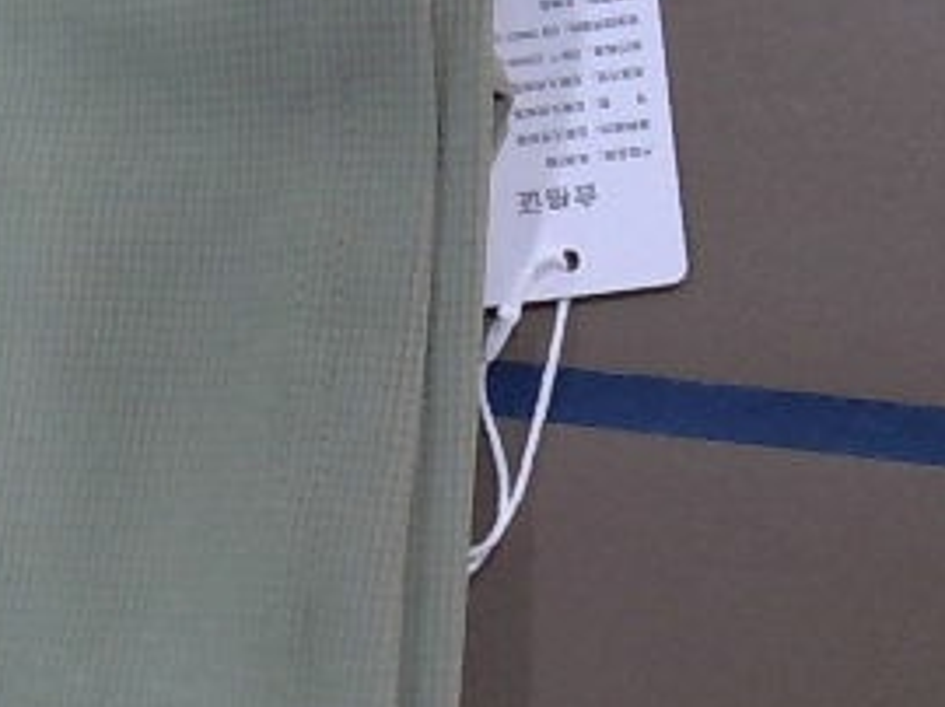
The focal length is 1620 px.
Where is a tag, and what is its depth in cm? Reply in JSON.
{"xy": [589, 159], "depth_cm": 27.9}
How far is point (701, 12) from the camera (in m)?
0.279
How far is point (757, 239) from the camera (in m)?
0.276
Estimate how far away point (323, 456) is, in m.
0.272
